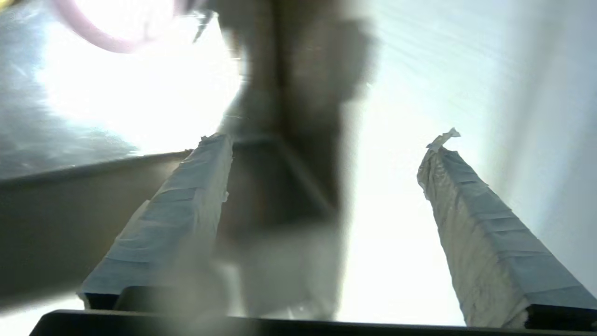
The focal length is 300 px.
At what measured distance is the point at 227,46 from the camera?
0.40m

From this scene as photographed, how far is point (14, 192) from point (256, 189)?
30.2cm

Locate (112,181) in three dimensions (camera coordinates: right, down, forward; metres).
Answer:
(-0.243, 0.016, 0.390)

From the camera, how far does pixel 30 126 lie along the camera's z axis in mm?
362

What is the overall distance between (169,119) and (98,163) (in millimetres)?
108

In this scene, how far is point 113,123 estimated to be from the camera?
1.265 ft

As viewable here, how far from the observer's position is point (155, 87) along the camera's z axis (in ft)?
1.27

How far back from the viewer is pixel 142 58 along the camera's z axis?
37.3 cm

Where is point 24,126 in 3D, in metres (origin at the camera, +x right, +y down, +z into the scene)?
(-0.331, -0.051, 0.361)

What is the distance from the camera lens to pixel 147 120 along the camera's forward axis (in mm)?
396

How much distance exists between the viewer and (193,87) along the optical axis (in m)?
0.40

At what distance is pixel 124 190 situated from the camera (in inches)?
15.02

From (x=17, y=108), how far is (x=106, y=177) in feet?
0.39

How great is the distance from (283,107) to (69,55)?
25.8cm

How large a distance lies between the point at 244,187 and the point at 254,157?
0.179ft

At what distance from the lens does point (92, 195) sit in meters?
0.37

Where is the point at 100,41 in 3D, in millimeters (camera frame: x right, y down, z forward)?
(-227, -146, 341)

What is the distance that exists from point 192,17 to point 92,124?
18.5cm
